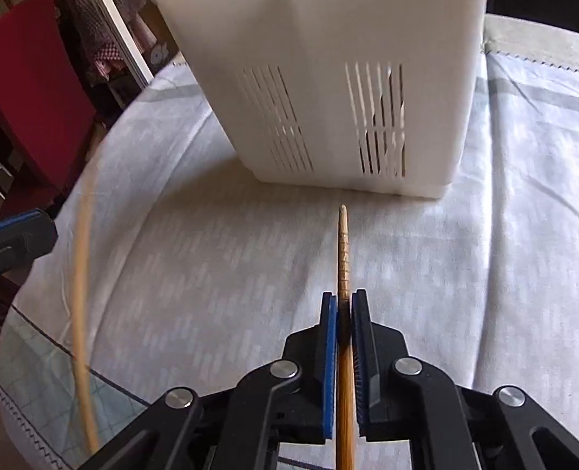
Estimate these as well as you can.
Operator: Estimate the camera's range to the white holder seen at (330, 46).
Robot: about 11 centimetres
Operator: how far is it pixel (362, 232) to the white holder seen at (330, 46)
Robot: about 11 centimetres
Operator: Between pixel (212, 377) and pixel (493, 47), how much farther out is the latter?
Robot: about 8 centimetres
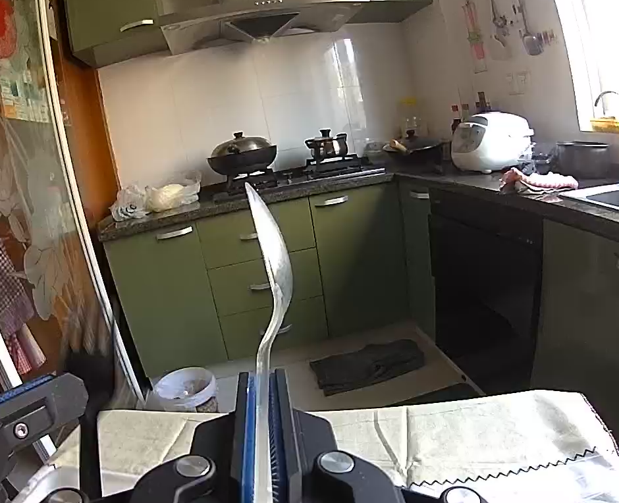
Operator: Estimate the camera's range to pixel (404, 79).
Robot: about 218 centimetres
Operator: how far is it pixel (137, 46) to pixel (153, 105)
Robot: about 35 centimetres
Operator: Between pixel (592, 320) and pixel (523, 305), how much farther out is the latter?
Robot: about 27 centimetres
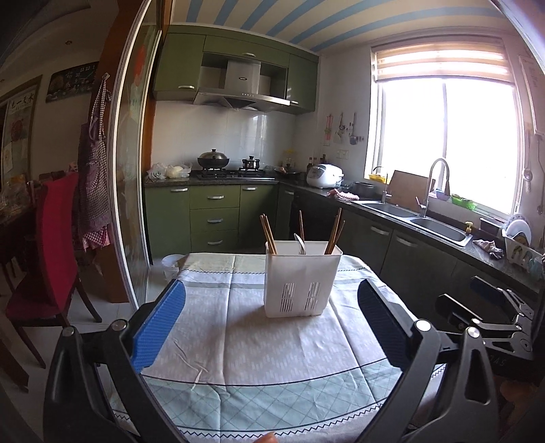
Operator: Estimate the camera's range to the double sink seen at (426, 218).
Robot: about 111 centimetres
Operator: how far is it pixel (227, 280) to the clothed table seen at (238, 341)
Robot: about 21 centimetres
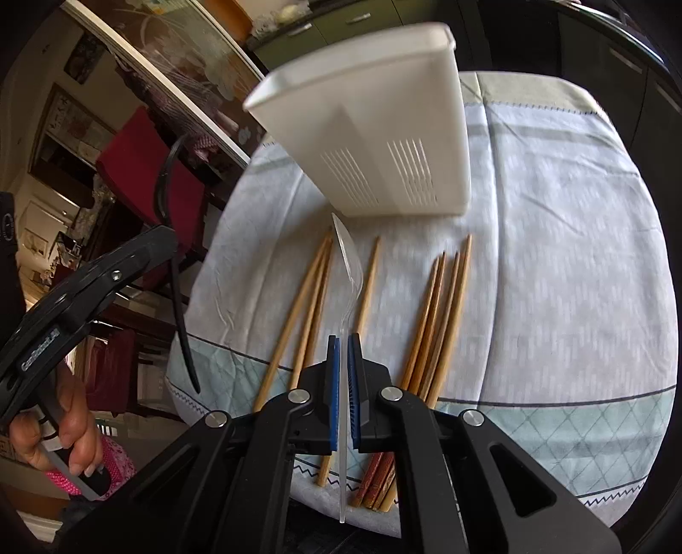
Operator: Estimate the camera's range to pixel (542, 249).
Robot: about 17 centimetres
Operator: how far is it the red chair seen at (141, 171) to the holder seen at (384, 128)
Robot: about 102 centimetres
